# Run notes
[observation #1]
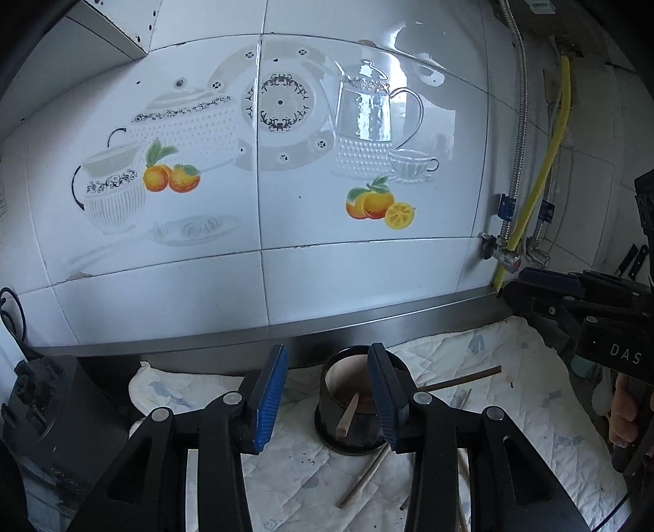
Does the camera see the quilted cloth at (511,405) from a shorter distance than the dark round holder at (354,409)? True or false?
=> False
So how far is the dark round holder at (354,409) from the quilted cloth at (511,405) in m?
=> About 0.320 meters
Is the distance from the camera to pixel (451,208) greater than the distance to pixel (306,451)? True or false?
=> True
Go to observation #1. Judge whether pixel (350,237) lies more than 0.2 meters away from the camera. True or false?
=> True
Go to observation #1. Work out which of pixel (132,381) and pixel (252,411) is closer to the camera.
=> Pixel (252,411)
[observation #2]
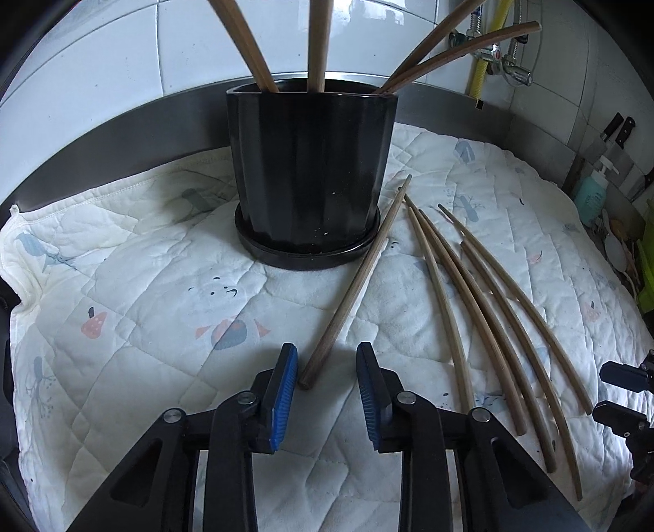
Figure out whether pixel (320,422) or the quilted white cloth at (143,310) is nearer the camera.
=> Pixel (320,422)
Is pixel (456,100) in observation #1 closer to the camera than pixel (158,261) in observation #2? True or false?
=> False
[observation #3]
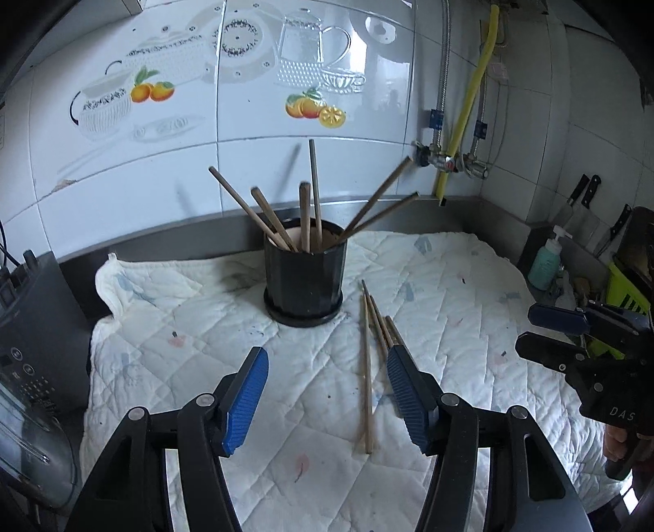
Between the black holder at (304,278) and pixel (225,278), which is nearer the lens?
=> The black holder at (304,278)
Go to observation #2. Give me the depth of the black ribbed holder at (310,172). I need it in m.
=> About 0.120 meters
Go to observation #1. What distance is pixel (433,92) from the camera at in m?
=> About 0.233 meters
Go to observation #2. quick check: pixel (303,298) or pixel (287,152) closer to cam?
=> Pixel (287,152)
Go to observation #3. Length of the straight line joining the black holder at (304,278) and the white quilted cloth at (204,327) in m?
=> About 0.156 meters
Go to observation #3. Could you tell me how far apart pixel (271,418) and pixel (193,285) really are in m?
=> About 0.238 meters
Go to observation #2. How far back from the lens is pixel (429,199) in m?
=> About 0.235 meters
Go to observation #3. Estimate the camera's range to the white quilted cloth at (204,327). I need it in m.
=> About 0.309 meters
